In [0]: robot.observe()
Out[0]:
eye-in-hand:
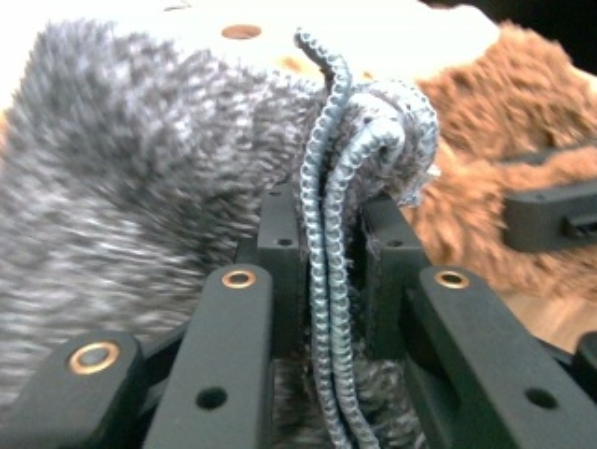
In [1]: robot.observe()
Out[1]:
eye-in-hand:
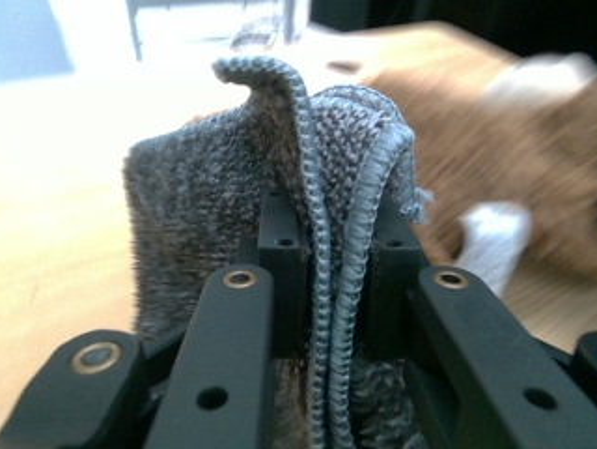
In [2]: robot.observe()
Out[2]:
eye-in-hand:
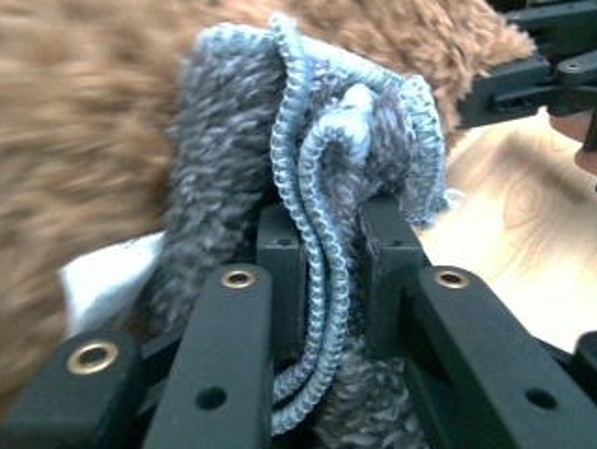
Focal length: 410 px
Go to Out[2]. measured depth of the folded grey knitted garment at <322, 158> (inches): 3.5
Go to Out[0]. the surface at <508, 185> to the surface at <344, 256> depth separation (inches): 2.6
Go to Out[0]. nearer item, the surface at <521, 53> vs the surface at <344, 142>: surface at <344, 142>
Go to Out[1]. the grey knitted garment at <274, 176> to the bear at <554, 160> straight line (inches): 7.7
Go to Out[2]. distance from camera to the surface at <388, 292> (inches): 3.2
